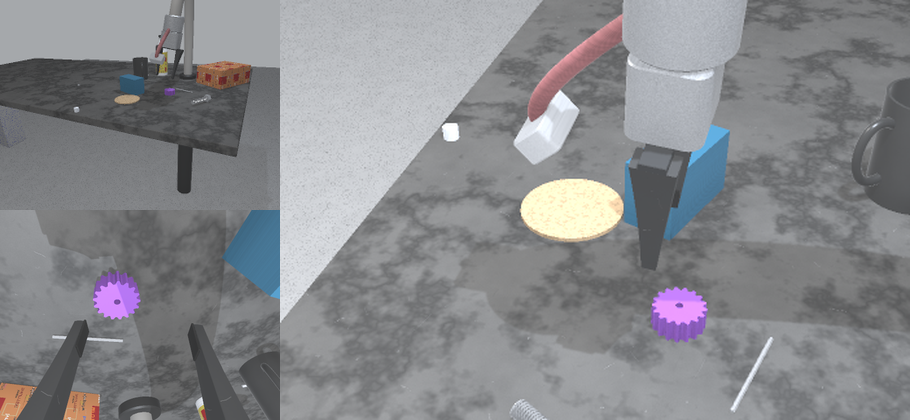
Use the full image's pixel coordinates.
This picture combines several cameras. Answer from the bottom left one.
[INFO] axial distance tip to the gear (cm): 5
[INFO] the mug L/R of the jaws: right
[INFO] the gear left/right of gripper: left
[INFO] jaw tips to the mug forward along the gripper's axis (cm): 6
